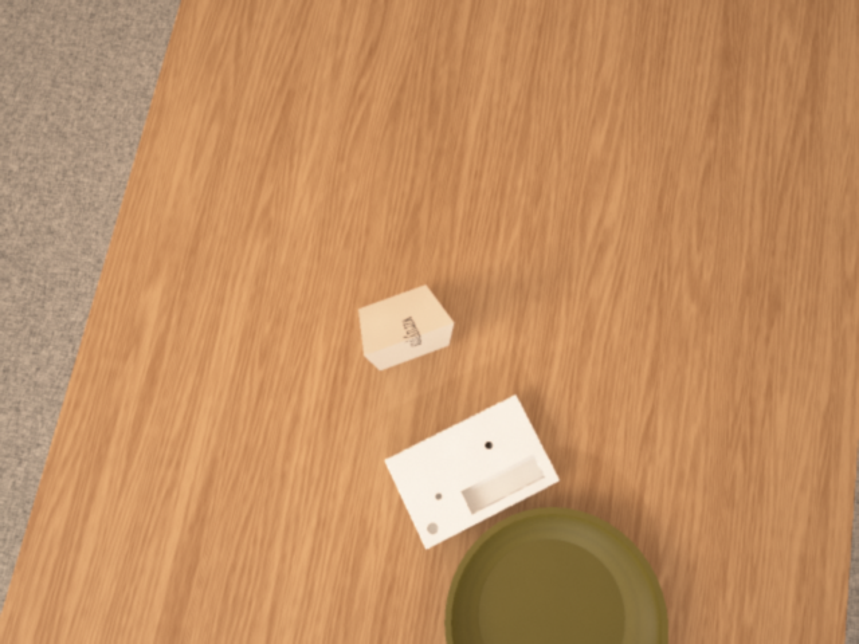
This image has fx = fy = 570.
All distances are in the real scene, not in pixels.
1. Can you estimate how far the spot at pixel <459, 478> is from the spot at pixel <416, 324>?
Approx. 4 inches.
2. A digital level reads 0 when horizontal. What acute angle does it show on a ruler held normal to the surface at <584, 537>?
Approx. 60°.
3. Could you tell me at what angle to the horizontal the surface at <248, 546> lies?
Approx. 0°.
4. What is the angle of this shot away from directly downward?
Approx. 10°.
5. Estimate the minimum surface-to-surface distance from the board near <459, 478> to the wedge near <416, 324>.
Approx. 2 inches.
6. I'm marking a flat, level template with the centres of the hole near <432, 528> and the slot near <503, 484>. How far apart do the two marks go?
Approx. 2 inches.
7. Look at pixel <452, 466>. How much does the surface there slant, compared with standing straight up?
Approx. 90°.
